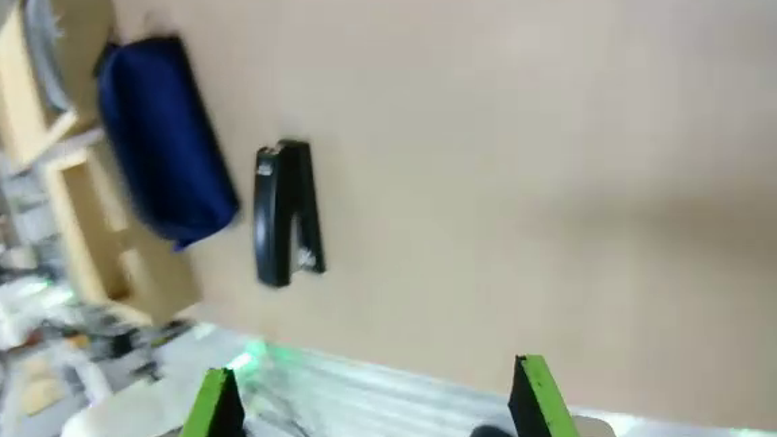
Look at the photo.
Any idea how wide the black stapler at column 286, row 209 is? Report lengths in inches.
2.0 in
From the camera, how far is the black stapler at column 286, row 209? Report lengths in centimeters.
38.2 cm
